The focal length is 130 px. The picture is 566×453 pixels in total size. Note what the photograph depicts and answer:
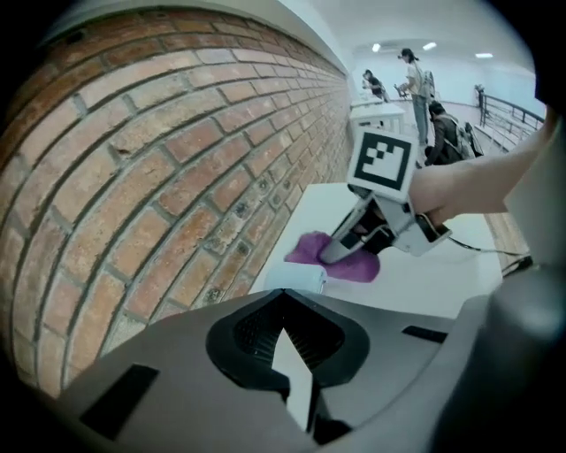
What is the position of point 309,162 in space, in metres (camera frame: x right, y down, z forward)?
(0.119, -0.281, 0.551)

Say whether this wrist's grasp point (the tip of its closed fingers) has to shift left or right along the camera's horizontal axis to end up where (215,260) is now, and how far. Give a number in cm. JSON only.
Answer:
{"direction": "left", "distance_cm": 14.4}

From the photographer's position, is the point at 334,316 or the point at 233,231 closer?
the point at 334,316

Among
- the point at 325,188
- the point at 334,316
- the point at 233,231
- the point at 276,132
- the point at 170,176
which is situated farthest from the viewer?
the point at 325,188

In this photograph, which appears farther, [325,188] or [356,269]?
[325,188]

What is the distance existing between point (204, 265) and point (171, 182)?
162 mm

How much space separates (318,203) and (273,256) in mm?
238

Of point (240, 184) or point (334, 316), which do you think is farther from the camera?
point (240, 184)

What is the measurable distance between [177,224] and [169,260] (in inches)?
2.47

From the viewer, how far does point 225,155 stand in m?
0.25

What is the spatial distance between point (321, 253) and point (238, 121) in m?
0.33

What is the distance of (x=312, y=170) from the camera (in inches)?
22.97

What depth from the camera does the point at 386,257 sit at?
261 millimetres

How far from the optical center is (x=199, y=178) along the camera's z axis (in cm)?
21.1

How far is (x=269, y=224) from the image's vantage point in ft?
1.23

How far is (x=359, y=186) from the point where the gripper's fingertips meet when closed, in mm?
119

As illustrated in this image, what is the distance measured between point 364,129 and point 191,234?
289 mm

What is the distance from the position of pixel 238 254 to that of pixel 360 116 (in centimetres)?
205.8

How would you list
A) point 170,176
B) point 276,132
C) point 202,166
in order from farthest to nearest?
point 276,132, point 202,166, point 170,176

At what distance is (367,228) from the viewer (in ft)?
0.48

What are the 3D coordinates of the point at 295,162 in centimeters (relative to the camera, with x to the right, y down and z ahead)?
(5.0, -23.5, 46.4)

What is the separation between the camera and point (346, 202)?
0.40m

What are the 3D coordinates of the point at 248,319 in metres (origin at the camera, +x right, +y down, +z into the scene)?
(-0.019, 0.053, 0.065)

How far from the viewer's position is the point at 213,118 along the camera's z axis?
0.21 metres

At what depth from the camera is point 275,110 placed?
13.73 inches

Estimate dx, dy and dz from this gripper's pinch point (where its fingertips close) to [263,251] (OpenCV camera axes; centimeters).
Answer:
(-5.8, 1.8, 25.4)

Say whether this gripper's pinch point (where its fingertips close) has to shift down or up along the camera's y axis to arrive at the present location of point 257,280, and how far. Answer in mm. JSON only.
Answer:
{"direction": "down", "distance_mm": 95}
